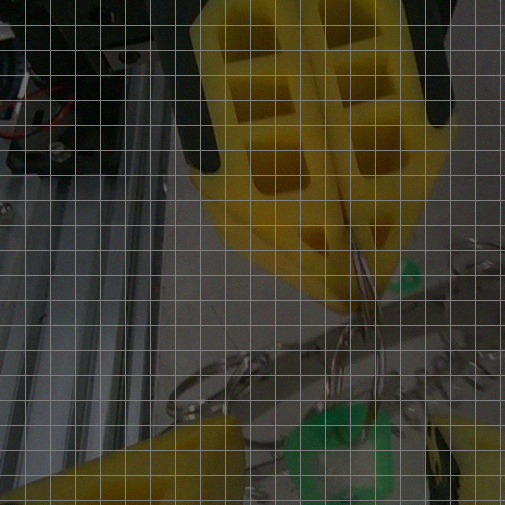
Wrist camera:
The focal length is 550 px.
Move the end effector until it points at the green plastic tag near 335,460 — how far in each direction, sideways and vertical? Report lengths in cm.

right by 0.0 cm, down by 1.4 cm

